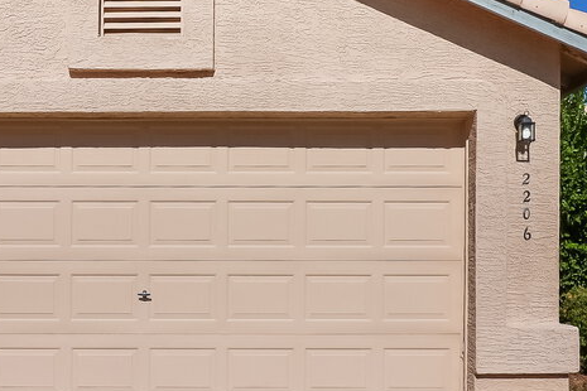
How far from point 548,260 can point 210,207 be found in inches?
113

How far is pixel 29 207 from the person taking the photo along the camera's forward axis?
21.3 ft

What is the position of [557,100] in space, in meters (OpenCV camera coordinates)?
(2.21, -0.82, 6.68)

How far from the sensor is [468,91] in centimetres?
654

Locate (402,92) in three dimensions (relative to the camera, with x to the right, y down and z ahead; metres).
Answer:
(0.90, -0.87, 6.50)

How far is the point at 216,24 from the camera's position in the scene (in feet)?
20.8

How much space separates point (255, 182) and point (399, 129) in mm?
1337

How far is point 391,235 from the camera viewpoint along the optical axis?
6.79 m

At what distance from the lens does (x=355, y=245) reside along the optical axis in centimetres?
676

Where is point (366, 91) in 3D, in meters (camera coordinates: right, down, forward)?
(0.61, -0.88, 6.47)

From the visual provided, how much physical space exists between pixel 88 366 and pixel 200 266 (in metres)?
1.29

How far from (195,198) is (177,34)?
4.69 feet

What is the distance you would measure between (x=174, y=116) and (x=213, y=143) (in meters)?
0.42

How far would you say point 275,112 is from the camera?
647cm

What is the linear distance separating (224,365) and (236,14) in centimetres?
303

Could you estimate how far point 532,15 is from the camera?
6345mm

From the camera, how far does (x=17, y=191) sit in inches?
255

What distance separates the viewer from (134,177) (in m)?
6.57
